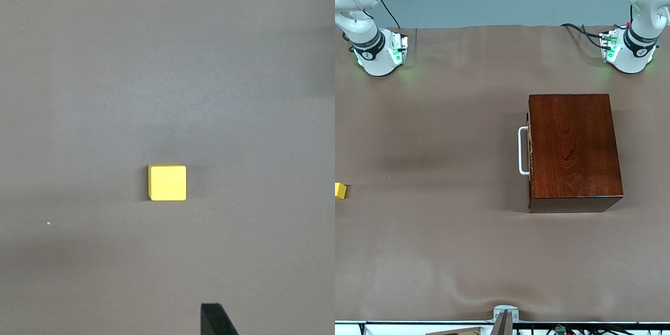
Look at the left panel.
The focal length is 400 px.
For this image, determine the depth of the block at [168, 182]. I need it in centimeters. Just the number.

56.1

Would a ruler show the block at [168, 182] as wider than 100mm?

No.

